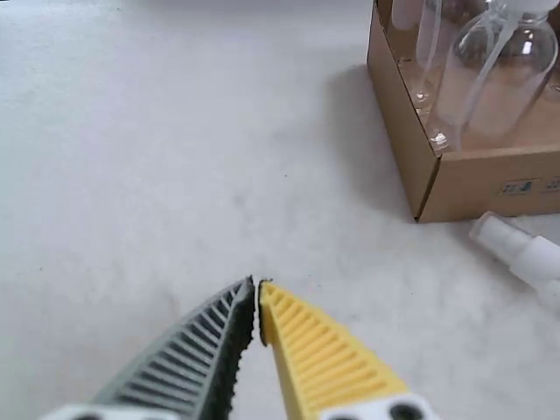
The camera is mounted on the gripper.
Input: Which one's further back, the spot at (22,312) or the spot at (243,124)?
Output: That would be the spot at (243,124).
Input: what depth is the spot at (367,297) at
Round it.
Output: The spot at (367,297) sits about 0.22 m away.
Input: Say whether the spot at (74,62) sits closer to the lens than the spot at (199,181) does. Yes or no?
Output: no
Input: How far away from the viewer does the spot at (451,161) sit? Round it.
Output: The depth is 0.20 m.
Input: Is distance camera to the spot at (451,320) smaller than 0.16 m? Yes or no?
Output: no
